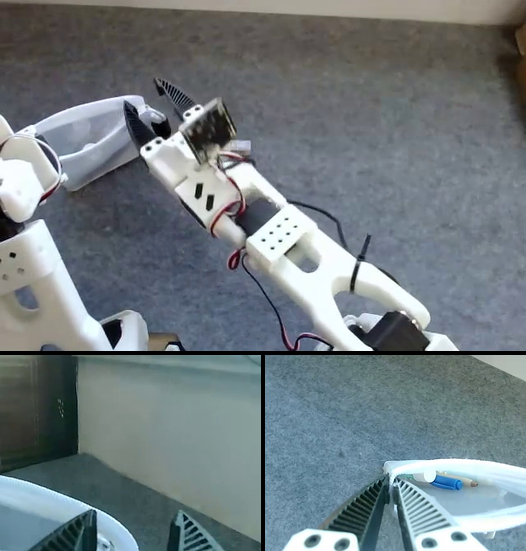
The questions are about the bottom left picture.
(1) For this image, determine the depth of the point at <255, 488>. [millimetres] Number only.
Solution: 412
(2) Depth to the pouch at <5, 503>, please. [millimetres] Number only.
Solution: 157
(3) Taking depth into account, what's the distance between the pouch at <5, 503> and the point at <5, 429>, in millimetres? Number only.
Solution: 509
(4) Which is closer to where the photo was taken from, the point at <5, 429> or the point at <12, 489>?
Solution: point at <12, 489>
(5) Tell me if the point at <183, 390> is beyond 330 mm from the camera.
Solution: Yep.
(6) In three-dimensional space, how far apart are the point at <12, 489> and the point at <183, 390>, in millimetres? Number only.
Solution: 351
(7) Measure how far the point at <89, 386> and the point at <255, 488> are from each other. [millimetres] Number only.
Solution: 395
